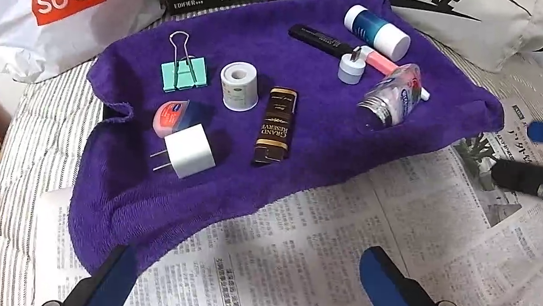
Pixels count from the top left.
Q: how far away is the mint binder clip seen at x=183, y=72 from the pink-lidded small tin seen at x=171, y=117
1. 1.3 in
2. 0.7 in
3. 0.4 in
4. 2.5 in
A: 4
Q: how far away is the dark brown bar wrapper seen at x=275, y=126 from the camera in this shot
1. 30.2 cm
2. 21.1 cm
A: 2
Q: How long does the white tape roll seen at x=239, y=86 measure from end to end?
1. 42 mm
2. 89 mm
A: 1
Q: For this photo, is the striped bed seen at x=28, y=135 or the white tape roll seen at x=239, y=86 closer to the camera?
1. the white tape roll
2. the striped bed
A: 1
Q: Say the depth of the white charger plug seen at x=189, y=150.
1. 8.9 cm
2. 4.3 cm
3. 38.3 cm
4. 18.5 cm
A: 4
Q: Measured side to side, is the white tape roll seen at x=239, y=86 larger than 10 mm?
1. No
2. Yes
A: 2
